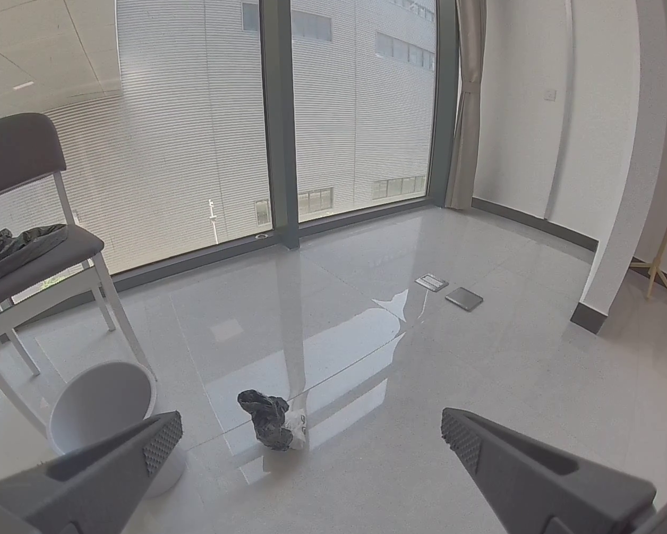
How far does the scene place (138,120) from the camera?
3.002 feet

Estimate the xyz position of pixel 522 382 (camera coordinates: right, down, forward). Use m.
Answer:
(0.582, 0.342, 0.705)

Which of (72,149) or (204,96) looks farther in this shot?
(204,96)

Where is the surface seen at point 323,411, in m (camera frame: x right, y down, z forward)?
(-0.022, 0.363, 0.640)

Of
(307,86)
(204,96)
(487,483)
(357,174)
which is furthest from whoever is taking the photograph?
(357,174)

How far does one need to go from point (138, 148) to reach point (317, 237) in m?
1.05

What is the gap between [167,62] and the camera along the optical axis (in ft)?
2.92

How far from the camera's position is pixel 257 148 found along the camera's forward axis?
1.32m

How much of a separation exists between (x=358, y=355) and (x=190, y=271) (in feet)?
3.00

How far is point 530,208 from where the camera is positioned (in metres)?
1.97

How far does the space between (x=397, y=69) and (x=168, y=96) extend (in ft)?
4.91

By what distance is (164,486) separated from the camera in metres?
0.40

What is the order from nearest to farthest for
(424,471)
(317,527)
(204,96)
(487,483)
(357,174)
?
(487,483)
(317,527)
(424,471)
(204,96)
(357,174)

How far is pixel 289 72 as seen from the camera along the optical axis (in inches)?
43.09

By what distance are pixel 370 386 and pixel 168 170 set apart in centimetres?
120.6

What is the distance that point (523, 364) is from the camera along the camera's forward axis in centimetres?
77.0

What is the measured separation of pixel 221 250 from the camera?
51.72 inches

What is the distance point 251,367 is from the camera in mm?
757

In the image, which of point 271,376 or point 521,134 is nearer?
point 271,376

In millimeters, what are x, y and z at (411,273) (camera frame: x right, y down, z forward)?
(369, 30, 1274)

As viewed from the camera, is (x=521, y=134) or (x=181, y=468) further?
(x=521, y=134)

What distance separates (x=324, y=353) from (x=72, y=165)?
124.8cm

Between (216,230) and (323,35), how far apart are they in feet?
4.04
